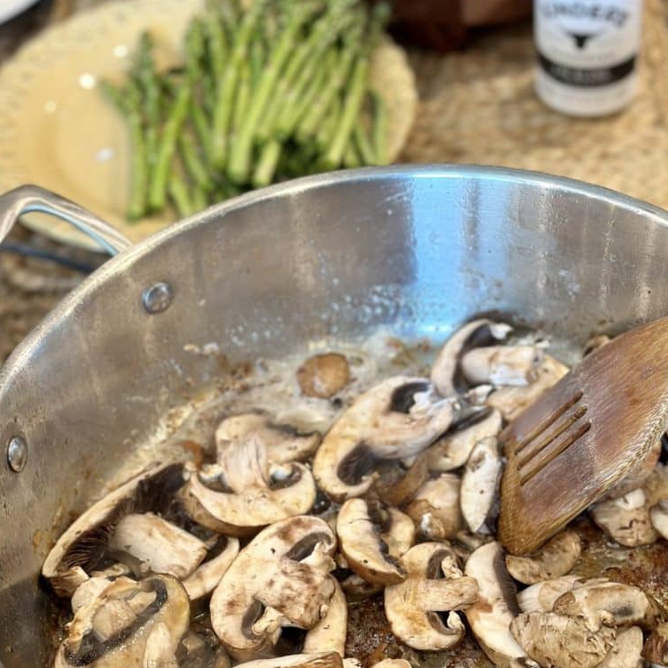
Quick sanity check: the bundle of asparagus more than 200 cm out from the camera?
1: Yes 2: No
2
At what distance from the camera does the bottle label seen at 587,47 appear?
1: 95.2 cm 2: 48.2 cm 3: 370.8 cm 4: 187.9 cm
1
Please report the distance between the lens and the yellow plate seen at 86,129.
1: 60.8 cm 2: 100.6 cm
2
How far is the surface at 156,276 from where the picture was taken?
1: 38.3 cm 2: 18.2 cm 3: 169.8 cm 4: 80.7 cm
4
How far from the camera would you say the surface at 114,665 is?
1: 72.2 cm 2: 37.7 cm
1
